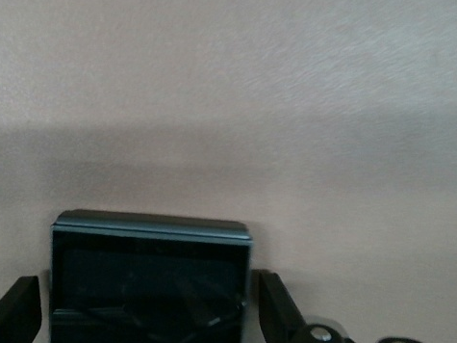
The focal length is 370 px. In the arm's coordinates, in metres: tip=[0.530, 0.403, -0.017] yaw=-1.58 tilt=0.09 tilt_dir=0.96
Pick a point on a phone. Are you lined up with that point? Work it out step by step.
Phone: pixel (149, 294)
Spot straight below the gripper: (149, 281)
Error right in the image ≈ 0.004 m
Error up in the image ≈ 0.009 m (measured parallel to the ground, though from here the point appears below the landing spot)
Image right, in the arm's axes = (cos(yaw), sin(yaw)) = (cos(-1.58), sin(-1.58)) = (-0.009, -1.000)
Image up, in the arm's axes = (-sin(yaw), cos(yaw)) = (1.000, -0.009)
Move = error right × image right + error up × image up = 0.004 × (-0.009, -1.000) + 0.009 × (1.000, -0.009) = (0.009, -0.004) m
Target = tip + move = (0.530, 0.403) + (0.009, -0.004) = (0.539, 0.399) m
Length of the move = √(0.009² + (-0.004)²) = 0.010 m
Lined up (within 0.02 m)? 0.010 < 0.02, so yes
